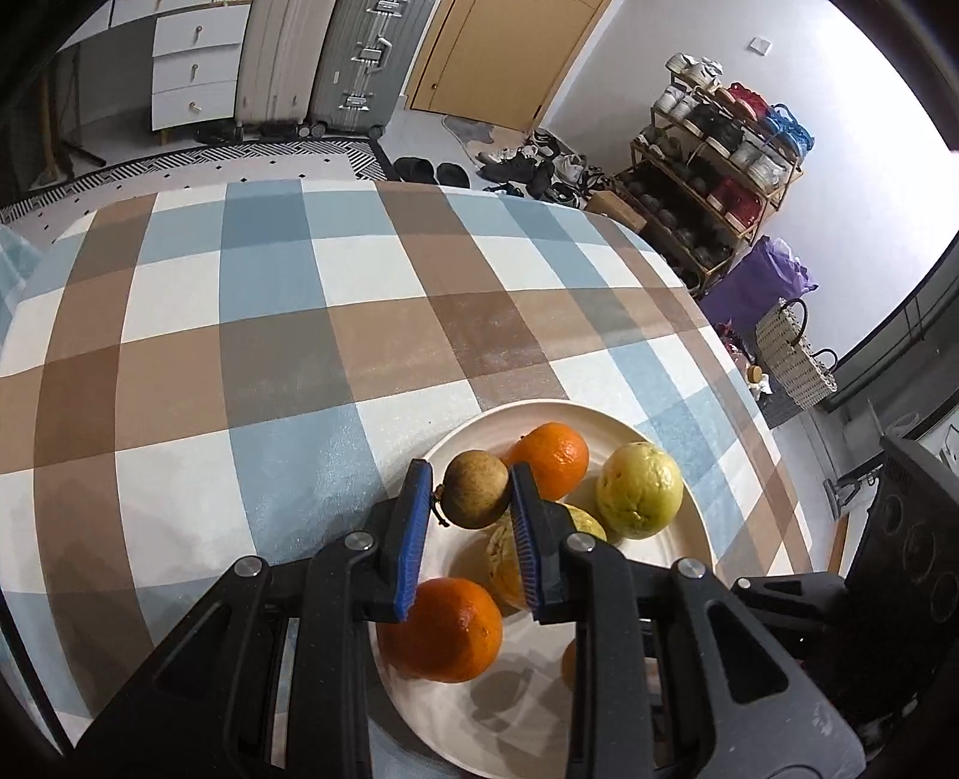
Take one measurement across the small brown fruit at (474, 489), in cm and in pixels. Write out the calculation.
Physical size ≈ 2.6 cm
Edges: (474, 450), (474, 530)
Apparent size = 530 − 450 = 80 px
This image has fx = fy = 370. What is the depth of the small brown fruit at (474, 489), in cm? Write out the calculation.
Distance = focal length × physical size / apparent size = 370 × 2.6 / 80 = 12.0 cm
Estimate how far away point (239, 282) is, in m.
0.185
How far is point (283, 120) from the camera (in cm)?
102.8
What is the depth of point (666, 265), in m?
0.443
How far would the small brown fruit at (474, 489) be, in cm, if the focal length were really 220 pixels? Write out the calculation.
Distance = focal length × physical size / apparent size = 220 × 2.6 / 80 = 7.2 cm
